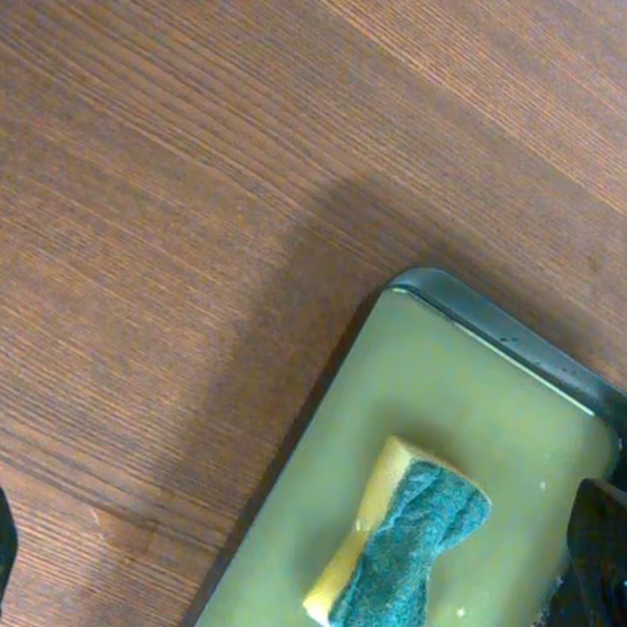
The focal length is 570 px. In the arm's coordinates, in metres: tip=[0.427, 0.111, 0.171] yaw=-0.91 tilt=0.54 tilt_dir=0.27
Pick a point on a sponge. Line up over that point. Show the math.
Sponge: at (424, 505)
Spot straight below the gripper: (209, 400)
Gap right in the picture ~ 0.100 m
Gap up in the picture ~ -0.049 m
Picture right, in the arm's axes = (cos(yaw), sin(yaw)) = (cos(-0.91), sin(-0.91)) = (0.614, -0.790)
Picture up, in the arm's axes = (-sin(yaw), cos(yaw)) = (0.790, 0.614)
Move = gap right * picture right + gap up * picture up = 0.100 * (0.614, -0.790) + (-0.049) * (0.790, 0.614) = (0.023, -0.109) m
Target = tip + move = (0.427, 0.111) + (0.023, -0.109) = (0.450, 0.002) m
Distance to move = sqrt(0.023**2 + (-0.109)**2) = 0.111 m
Lined up before moving (within 0.02 m)? 0.111 >= 0.02, so no
